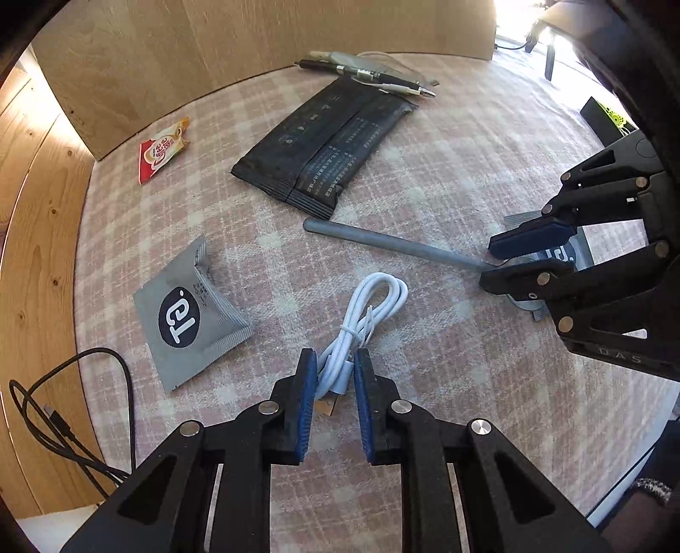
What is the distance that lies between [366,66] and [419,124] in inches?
3.53

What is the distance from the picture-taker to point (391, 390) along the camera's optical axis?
8.9cm

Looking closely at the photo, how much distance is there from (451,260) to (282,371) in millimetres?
114

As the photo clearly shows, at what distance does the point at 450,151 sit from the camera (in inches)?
6.43

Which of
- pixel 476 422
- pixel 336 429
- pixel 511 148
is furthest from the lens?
pixel 511 148

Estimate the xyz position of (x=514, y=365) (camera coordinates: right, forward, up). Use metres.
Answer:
(0.108, 0.125, -0.046)

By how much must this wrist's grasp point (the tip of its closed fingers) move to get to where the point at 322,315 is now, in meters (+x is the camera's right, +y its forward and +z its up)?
(-0.007, 0.007, 0.020)

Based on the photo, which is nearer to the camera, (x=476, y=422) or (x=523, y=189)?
(x=476, y=422)

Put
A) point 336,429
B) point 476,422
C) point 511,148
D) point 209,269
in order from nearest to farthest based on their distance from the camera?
point 476,422 < point 336,429 < point 209,269 < point 511,148

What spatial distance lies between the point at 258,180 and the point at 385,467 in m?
0.185

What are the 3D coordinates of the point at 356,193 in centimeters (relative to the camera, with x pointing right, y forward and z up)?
(1.3, 15.5, 5.9)

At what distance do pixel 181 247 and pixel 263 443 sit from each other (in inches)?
5.57

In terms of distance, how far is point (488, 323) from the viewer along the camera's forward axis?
0.133 m

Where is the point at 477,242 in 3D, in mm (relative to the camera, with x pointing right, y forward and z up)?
(89, 145, 29)

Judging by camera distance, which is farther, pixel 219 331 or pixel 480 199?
pixel 480 199

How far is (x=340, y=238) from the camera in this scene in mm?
148

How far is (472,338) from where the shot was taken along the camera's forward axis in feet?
0.430

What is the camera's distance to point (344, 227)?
147mm

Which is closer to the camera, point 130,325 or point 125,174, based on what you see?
point 130,325

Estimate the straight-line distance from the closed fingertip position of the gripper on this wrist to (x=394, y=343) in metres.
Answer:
0.032

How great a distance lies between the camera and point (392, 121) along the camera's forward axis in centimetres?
15.8

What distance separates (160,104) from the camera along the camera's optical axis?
177 mm

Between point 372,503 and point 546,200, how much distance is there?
0.248 meters

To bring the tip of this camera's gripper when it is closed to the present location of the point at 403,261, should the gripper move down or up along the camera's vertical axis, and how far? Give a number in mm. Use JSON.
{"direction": "up", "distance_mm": 50}

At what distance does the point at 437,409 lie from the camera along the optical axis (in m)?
0.122

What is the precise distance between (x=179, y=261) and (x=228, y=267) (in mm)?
32

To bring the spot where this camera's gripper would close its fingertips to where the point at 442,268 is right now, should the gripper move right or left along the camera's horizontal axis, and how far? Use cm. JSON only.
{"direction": "right", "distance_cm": 6.2}
